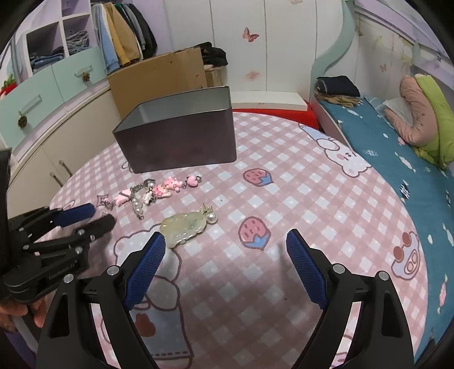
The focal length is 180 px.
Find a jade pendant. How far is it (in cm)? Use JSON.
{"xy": [184, 227], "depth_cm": 14.9}
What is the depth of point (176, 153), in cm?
19.7
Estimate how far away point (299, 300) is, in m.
0.10
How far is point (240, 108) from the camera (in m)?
1.13
